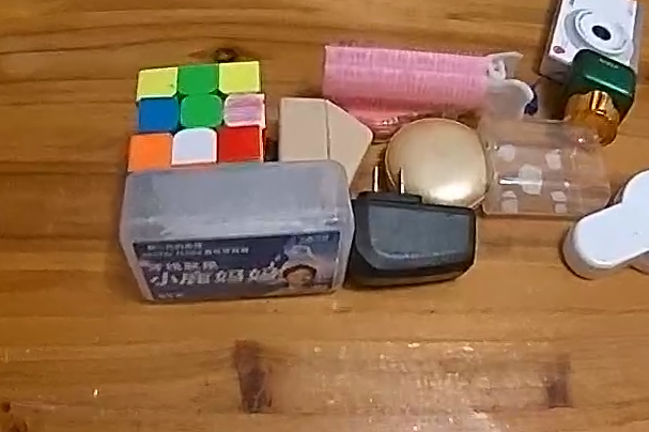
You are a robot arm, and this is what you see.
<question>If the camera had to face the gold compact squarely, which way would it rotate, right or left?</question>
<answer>Right.</answer>
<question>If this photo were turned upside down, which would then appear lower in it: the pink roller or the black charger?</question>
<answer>The pink roller.</answer>
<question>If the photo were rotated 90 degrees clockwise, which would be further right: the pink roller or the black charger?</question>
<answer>The pink roller.</answer>
